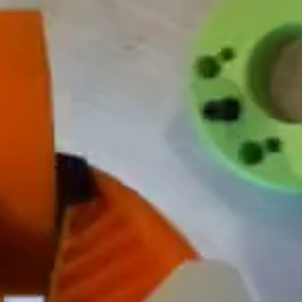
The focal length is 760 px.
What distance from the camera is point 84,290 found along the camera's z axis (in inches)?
6.52

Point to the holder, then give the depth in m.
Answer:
[228, 27], 0.322 m

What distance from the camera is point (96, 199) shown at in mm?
184

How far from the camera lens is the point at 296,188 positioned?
0.300m

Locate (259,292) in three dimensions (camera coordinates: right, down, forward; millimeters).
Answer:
(43, 59, 328)

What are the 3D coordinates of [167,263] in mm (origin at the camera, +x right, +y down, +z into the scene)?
(3, 25, 171)

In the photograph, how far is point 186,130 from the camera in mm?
351

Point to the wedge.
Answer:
[9,115]

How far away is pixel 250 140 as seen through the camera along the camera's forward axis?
0.316m

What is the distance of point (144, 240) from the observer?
0.576 ft

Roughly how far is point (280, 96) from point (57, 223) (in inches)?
6.56

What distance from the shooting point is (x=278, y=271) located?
326 mm

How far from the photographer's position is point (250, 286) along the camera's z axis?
12.99 inches
